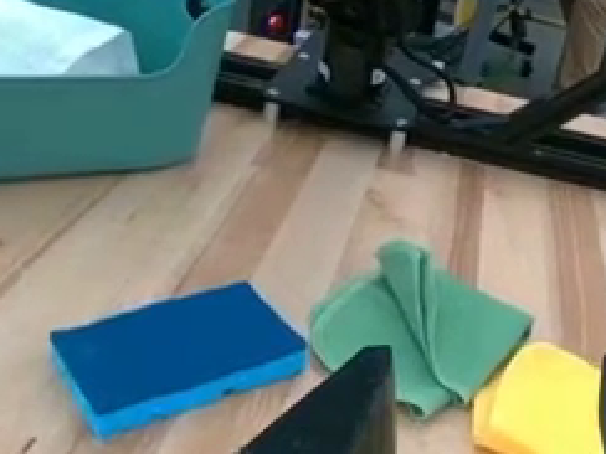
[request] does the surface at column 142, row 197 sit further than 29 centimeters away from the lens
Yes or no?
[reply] yes
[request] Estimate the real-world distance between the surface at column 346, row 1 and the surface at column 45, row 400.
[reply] about 38.3 centimeters
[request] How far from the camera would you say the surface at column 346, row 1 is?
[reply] about 63.6 centimeters
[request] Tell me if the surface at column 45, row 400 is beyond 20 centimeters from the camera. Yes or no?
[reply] yes
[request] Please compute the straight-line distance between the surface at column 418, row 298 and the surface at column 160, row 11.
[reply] about 37.1 centimeters
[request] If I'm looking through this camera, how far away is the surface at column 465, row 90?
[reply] about 85.3 centimeters
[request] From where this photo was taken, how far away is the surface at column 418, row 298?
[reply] about 45.1 centimeters
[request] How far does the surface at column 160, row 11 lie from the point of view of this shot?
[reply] about 69.2 centimeters
